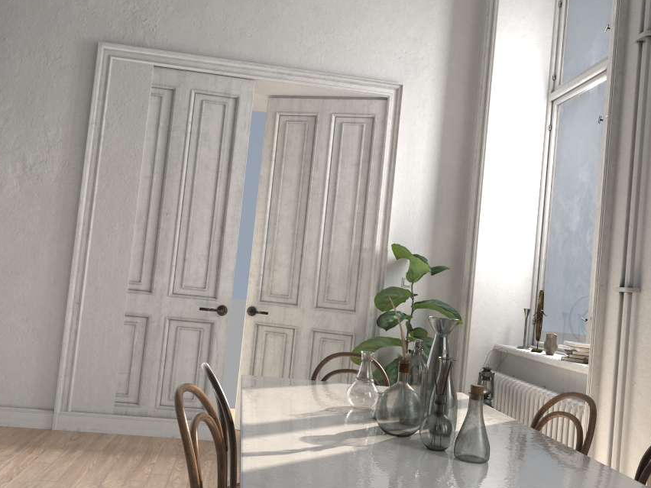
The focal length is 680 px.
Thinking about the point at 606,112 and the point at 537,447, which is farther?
the point at 606,112

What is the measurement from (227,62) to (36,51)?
1430 mm

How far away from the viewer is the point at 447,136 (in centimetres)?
552

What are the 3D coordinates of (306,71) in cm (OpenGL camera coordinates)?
(-15, 136, -536)

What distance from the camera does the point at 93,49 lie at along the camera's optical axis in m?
5.22

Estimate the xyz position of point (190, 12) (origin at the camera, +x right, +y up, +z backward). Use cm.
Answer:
(-105, 181, -532)

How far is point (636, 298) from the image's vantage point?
298cm

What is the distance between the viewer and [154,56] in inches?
207

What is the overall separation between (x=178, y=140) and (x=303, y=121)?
42.1 inches

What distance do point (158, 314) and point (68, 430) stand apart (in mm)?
1063

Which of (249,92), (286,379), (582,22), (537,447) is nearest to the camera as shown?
(537,447)

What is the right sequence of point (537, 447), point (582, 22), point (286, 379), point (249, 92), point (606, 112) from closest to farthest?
1. point (537, 447)
2. point (286, 379)
3. point (606, 112)
4. point (582, 22)
5. point (249, 92)

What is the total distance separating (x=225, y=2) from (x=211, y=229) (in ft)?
5.87

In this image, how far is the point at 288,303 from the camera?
5.58 metres

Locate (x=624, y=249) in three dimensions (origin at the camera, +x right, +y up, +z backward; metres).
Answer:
(1.35, -0.02, -3.05)

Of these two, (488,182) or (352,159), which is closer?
(488,182)

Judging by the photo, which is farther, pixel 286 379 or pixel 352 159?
pixel 352 159

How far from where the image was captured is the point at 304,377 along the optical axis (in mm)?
5466

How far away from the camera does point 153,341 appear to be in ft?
17.0

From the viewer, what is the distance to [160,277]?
205 inches

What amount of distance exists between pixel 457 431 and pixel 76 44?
4.29 metres

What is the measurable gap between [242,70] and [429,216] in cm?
188

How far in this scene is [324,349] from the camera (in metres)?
5.46
